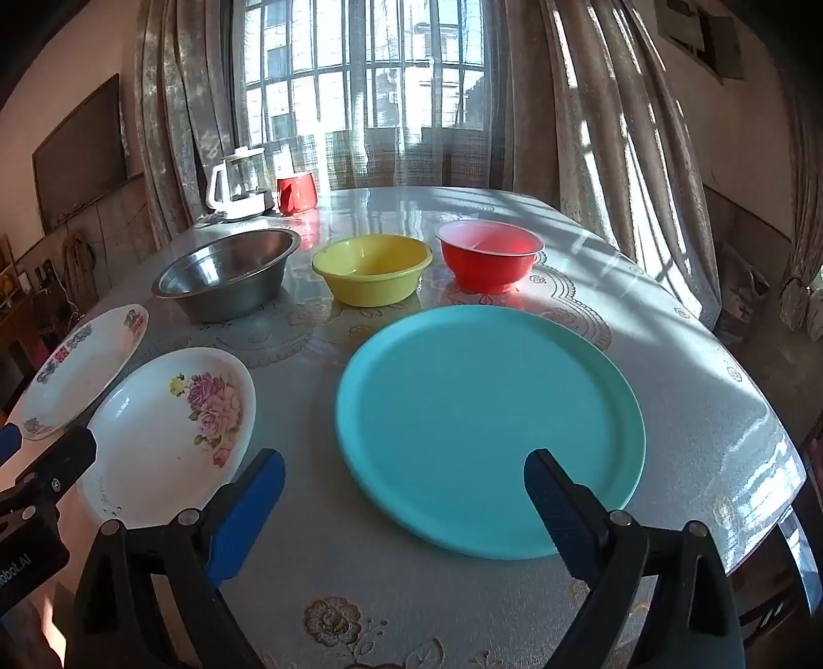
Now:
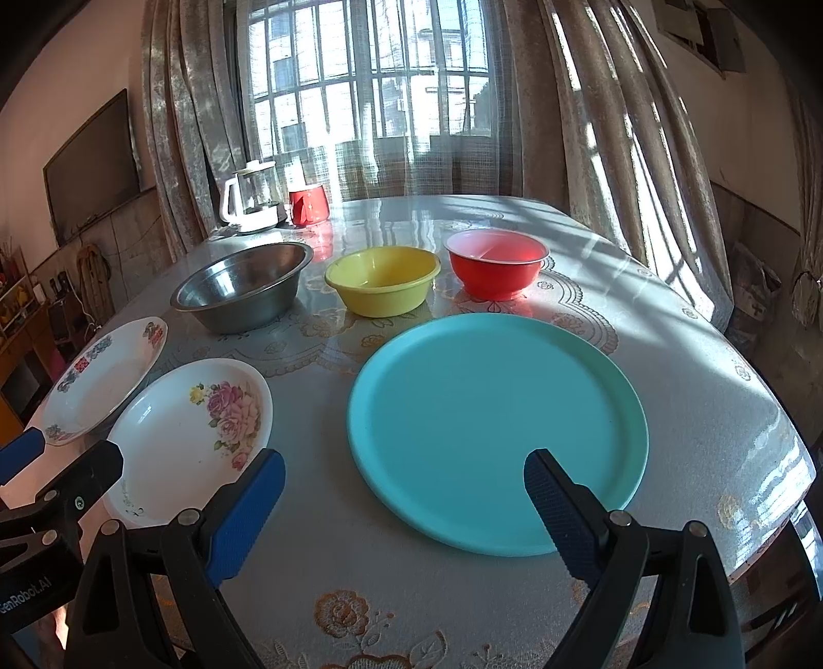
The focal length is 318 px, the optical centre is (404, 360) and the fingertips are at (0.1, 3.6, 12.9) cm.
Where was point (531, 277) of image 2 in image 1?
[525, 270]
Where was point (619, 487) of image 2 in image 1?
[615, 486]
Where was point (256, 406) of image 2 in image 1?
[239, 398]
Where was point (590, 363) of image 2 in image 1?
[586, 359]
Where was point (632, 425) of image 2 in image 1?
[628, 423]
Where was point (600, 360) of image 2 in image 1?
[596, 357]
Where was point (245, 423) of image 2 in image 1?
[226, 416]
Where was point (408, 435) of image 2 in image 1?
[399, 431]
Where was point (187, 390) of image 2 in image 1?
[167, 381]
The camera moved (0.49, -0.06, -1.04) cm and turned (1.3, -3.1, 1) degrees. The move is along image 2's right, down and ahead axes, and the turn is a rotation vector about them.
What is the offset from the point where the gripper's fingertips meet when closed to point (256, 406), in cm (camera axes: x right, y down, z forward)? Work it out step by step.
Match in image 1: (239, 398)
Lens distortion: too large to triangulate
Estimated depth ~ 20.3 cm
Right of the camera ~ -10.3 cm
Down from the camera ~ 3.2 cm
Offset = (right, down, depth) - fingertips = (-10.3, 3.2, 20.3) - (0.1, 3.6, 12.9) = (-10.4, -0.4, 7.4) cm
Between the fingers? no
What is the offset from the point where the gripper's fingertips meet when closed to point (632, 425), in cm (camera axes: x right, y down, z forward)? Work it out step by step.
Match in image 1: (628, 423)
Lens distortion: large, but it has little effect on this depth
Corrected for the turn = (628, 423) rotated by (-1.3, 3.1, -1) degrees = (657, 429)
Shift in x = 657 - 632 = 25 px
Pixels from centre = 657 - 404 = 253 px
Depth = (focal length * move right - pixels from centre * move ahead) / shift = (318 * 0.49 - 253 * (-1.04)) / 25 = (155.82 - (-263.12)) / 25 = 418.94 / 25 = 16.8 cm
Right of the camera ~ 15.1 cm
Down from the camera ~ 4.3 cm
Offset = (right, down, depth) - fingertips = (15.1, 4.3, 16.8) - (0.1, 3.6, 12.9) = (15.0, 0.7, 3.9) cm
Between the fingers? no
